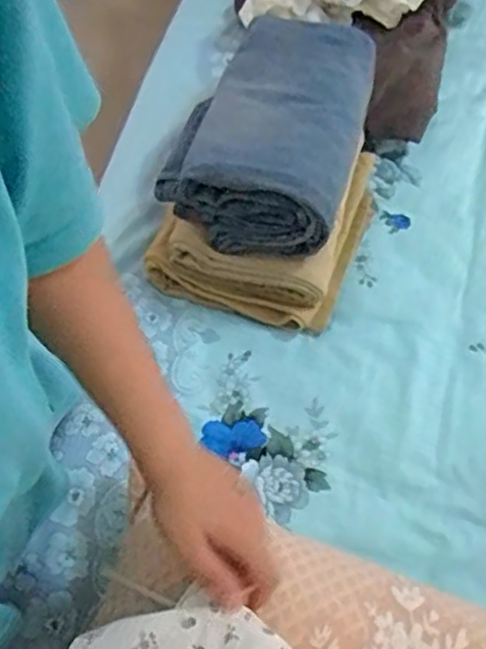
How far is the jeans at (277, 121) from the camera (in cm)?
78.3
